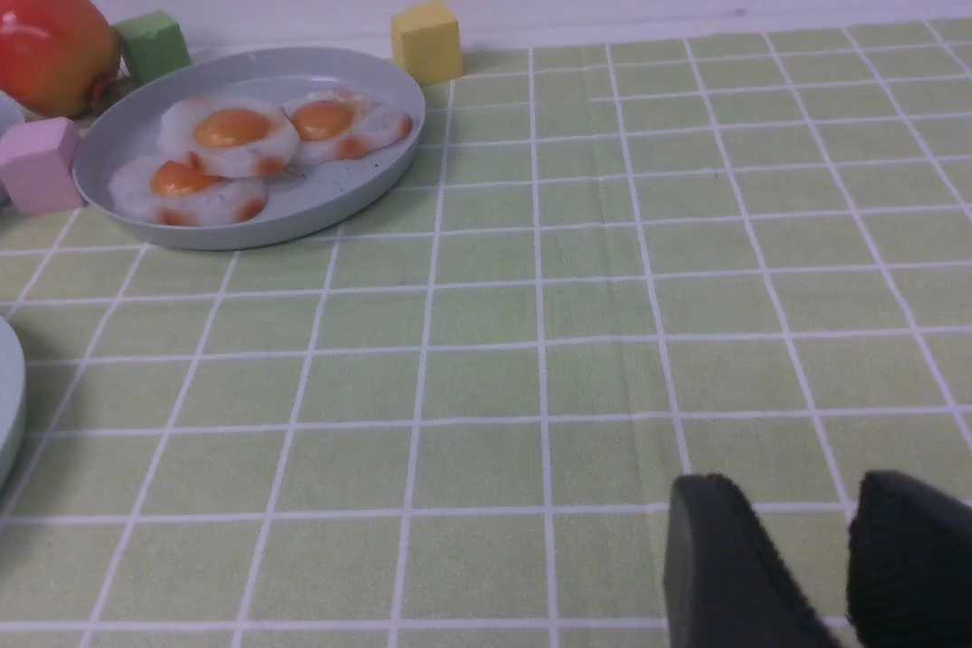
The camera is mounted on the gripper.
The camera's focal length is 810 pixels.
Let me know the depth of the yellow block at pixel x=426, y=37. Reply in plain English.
The distance between the lens and the yellow block at pixel x=426, y=37 is 48.8cm.
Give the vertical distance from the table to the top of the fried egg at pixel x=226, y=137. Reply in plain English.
Measured up from the table, the highest point of the fried egg at pixel x=226, y=137 is at 2.5cm.
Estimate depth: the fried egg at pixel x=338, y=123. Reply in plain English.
The range from the camera to the fried egg at pixel x=338, y=123 is 46.2cm.
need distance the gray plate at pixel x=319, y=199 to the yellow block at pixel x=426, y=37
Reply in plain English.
The 3D distance between the gray plate at pixel x=319, y=199 and the yellow block at pixel x=426, y=37 comes to 13.7cm.
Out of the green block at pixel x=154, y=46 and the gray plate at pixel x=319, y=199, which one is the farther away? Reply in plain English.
Seen from the camera, of the green block at pixel x=154, y=46 and the gray plate at pixel x=319, y=199 the further one is the green block.
